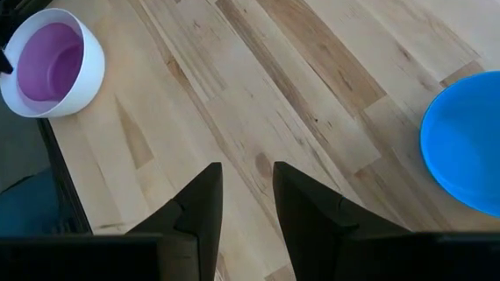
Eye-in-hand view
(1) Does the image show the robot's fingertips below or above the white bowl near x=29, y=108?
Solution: below
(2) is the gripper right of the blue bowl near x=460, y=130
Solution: no
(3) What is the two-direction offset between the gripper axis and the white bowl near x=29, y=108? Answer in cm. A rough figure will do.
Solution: left: 29 centimeters, down: 7 centimeters
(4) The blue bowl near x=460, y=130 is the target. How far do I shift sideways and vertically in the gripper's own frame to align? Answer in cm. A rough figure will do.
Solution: right: 22 centimeters, down: 5 centimeters
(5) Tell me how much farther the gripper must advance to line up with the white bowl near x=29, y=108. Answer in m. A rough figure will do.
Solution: 0.29 meters
